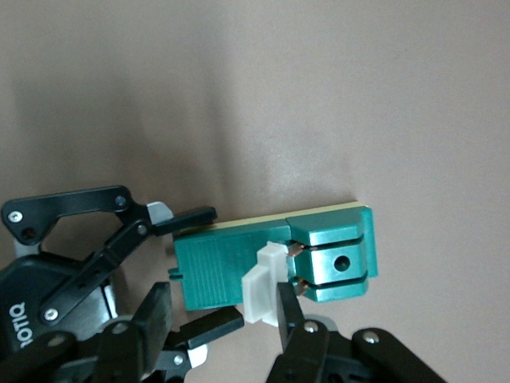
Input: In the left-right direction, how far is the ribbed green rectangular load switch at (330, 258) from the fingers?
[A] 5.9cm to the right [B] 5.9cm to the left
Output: [A] 5.9cm to the right
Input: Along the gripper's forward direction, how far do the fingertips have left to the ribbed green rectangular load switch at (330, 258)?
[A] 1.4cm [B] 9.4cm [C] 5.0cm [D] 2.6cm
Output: [A] 1.4cm
